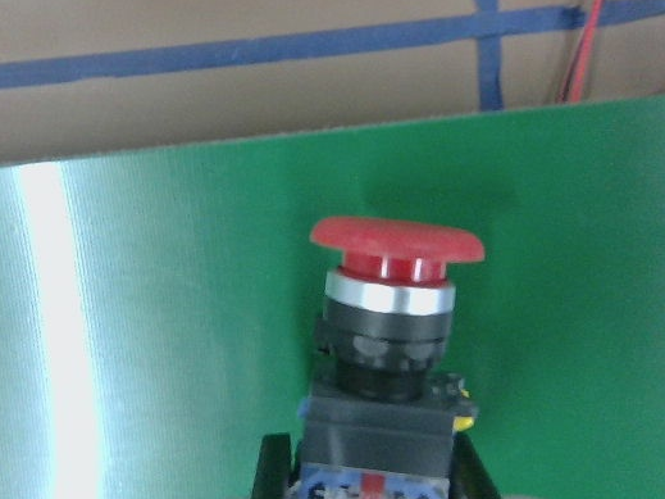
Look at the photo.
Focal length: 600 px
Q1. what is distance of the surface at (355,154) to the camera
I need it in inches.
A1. 6.7 inches

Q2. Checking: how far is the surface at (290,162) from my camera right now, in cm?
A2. 17.1 centimetres

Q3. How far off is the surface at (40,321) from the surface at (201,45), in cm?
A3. 12.6 centimetres

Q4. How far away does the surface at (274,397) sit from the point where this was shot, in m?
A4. 0.176 metres

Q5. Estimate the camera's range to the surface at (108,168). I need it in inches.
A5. 6.7 inches

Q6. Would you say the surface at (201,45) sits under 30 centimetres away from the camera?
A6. Yes

